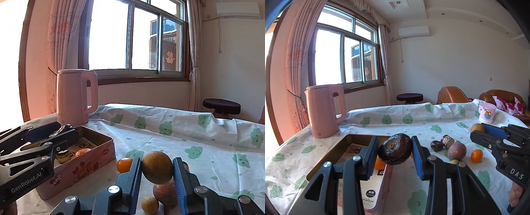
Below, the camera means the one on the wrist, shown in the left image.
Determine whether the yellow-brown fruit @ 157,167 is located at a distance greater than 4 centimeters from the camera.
yes
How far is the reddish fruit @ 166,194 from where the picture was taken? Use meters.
0.164
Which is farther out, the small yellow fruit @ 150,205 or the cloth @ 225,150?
cloth
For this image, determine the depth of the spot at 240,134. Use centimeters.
32.2
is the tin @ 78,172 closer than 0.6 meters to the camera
yes
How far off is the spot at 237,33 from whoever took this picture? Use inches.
68.6
